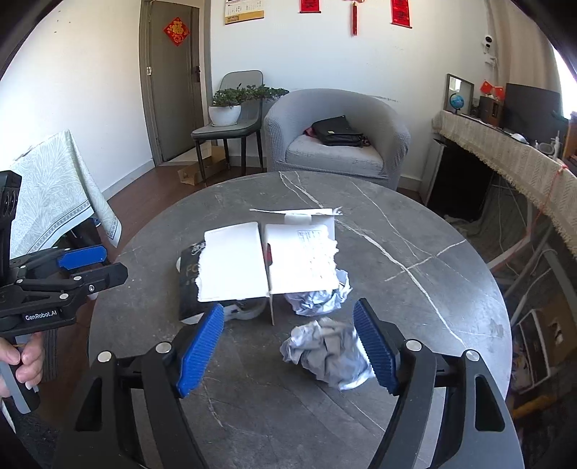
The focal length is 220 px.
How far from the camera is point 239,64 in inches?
48.27

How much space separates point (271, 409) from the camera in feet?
0.381

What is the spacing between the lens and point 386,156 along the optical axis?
921 mm

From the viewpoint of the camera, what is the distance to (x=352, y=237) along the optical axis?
25.4 cm

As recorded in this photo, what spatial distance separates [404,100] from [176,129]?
2.316 m

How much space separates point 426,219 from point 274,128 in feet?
2.759

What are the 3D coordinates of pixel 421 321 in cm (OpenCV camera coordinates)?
(11.9, 7.0, 16.3)

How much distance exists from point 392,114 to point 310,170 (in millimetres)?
553

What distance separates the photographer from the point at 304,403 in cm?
12.0

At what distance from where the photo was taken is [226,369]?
0.138 m

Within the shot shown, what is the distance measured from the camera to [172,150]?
7.021 feet

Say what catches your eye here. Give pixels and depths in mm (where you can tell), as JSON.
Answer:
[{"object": "grey armchair", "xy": [339, 144], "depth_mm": 1075}, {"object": "cloth-covered table", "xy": [54, 188]}, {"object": "potted plant", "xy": [231, 105], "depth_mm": 1108}, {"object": "long draped desk", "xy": [512, 159]}, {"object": "torn white carton", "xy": [274, 260], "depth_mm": 162}]

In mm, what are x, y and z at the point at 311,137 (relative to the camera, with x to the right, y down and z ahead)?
(142, -632, 1211)

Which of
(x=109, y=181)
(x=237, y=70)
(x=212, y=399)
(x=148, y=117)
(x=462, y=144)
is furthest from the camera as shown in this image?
(x=148, y=117)

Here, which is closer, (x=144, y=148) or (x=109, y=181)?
(x=109, y=181)

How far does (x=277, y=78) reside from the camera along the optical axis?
1260 millimetres

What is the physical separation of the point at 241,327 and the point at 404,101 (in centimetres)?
165.9

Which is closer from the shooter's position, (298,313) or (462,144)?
(298,313)
